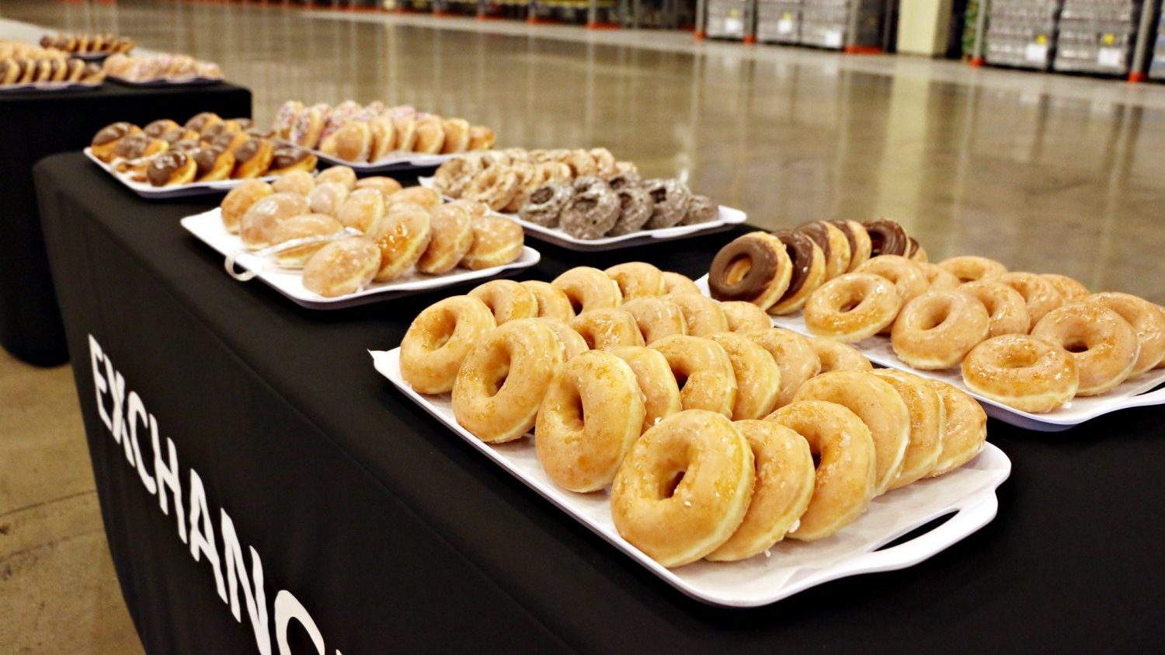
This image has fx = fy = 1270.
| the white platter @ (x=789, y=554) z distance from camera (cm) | 82 |
